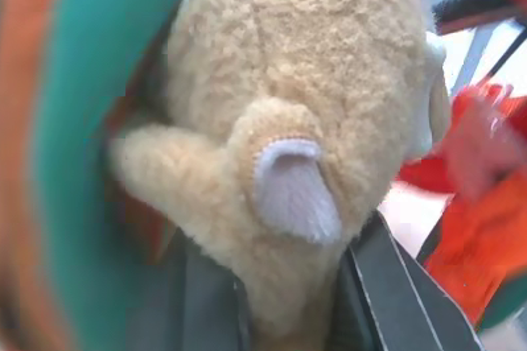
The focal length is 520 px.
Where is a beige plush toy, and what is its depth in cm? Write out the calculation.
Position in the image: (303, 87)
Edge pixels: (164, 53), (393, 179)
Size in pixels = √((393 − 164)² + (179 − 53)²) = 261 px
Real size ≈ 3.7 cm
Depth = focal length × real size / size in pixels = 520 × 3.7 / 261 = 7.4 cm
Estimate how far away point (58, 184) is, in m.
0.079
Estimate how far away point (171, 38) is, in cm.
7.6
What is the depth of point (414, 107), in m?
0.074
